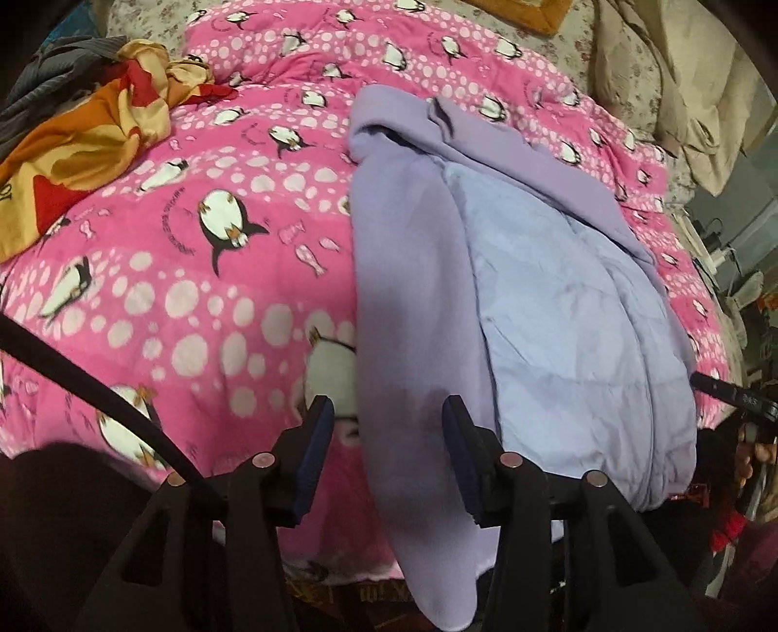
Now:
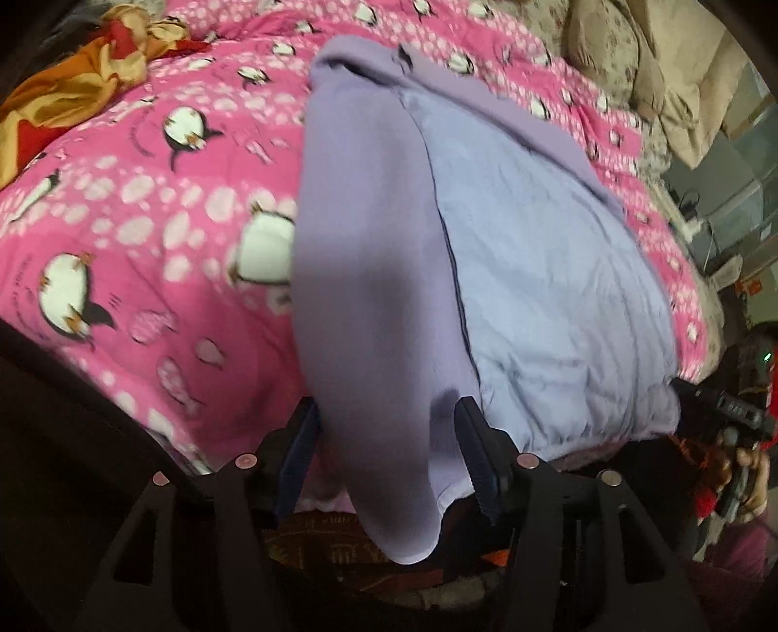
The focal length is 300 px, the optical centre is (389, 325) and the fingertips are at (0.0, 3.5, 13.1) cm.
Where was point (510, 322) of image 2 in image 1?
[539, 436]
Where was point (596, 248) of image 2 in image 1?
[625, 330]
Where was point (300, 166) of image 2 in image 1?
[353, 277]
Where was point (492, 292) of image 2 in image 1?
[526, 410]
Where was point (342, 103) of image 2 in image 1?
[386, 184]
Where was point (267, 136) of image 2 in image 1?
[314, 236]
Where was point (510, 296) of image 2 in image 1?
[541, 409]
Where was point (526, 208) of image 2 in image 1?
[560, 299]
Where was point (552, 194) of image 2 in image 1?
[586, 277]
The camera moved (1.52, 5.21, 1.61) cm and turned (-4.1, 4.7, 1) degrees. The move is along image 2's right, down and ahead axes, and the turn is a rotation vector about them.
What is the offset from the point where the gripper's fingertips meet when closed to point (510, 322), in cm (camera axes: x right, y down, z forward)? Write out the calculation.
In image 1: (539, 436)
Lens distortion: too large to triangulate
Estimated depth ~ 14.9 cm
Right of the camera ~ 6.4 cm
Down from the camera ~ -0.2 cm
From the fingertips = (right, down, depth) - fingertips = (6.4, -0.2, 14.9) - (0.0, 3.5, 13.1) = (6.4, -3.7, 1.8) cm
Between the fingers? no
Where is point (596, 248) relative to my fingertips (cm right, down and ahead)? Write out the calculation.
In image 1: (625, 330)
Lens distortion: too large to triangulate
Estimated depth ~ 20.7 cm
Right of the camera ~ 17.9 cm
Down from the camera ~ -6.7 cm
From the fingertips = (right, down, depth) - fingertips = (17.9, -6.7, 20.7) - (0.0, 3.5, 13.1) = (17.9, -10.2, 7.6) cm
Between the fingers? no
